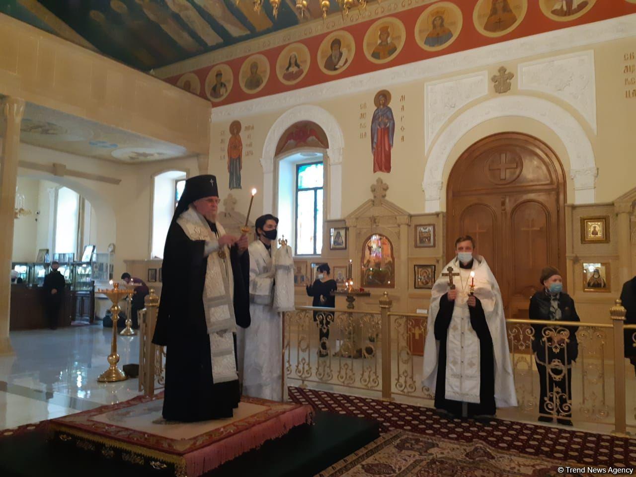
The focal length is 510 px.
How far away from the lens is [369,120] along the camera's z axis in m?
10.6

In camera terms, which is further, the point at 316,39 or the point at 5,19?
the point at 316,39

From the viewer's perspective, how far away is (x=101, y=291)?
6691 millimetres

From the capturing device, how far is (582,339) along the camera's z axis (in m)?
7.53

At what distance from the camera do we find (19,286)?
13.0 metres

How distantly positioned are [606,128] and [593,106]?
0.44m

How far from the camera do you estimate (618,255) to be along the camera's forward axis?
809 centimetres

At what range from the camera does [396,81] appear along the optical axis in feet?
34.1

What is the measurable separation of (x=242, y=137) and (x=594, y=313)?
27.6 feet

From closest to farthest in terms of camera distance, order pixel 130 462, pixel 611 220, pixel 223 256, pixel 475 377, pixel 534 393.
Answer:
1. pixel 130 462
2. pixel 223 256
3. pixel 475 377
4. pixel 534 393
5. pixel 611 220

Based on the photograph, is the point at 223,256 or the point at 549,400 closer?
the point at 223,256

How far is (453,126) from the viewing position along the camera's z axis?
9.70 metres

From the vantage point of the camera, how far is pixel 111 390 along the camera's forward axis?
6.38 metres

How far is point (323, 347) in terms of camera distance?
27.7ft

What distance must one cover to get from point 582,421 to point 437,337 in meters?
1.60

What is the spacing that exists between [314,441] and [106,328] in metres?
11.0

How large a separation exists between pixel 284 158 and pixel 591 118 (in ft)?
20.8

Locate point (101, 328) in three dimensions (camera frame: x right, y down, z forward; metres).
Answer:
(-5.66, 2.35, 13.30)

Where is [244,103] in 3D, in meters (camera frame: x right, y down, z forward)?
(-1.81, -3.32, 12.51)

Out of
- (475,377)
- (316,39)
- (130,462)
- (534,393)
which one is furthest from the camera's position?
(316,39)

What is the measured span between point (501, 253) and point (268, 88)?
6625 mm

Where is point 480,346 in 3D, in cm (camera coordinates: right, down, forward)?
(160, 107, 504)

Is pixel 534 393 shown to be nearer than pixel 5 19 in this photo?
Yes
